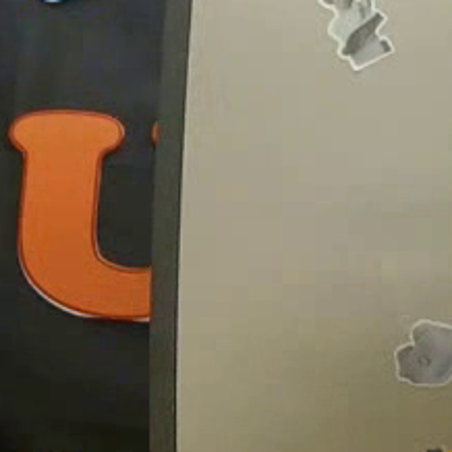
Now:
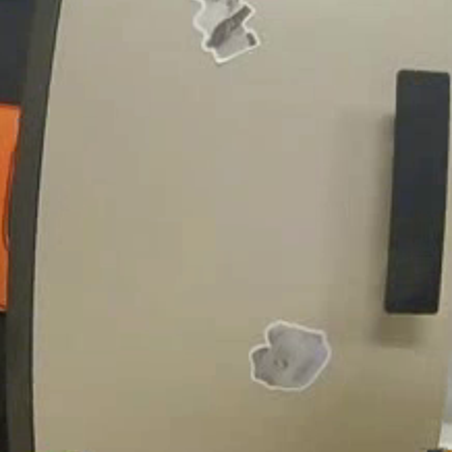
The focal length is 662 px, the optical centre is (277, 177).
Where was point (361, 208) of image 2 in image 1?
out of view
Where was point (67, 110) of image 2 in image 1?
[205, 121]
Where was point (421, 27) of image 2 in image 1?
out of view
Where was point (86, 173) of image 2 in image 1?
[228, 182]
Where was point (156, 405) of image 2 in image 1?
[303, 409]
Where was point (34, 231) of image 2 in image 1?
[176, 242]
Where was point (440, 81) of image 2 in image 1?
out of view
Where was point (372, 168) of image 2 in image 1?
out of view
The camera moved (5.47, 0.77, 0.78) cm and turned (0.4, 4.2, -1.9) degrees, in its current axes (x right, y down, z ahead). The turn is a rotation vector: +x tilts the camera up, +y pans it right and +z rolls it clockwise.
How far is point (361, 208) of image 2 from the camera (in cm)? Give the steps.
Match in image 1: out of view, so can't triangulate
Depth: about 37.7 cm
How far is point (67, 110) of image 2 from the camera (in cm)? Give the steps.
Match in image 1: (205, 121)
Lens distortion: too large to triangulate
Depth: about 37.4 cm
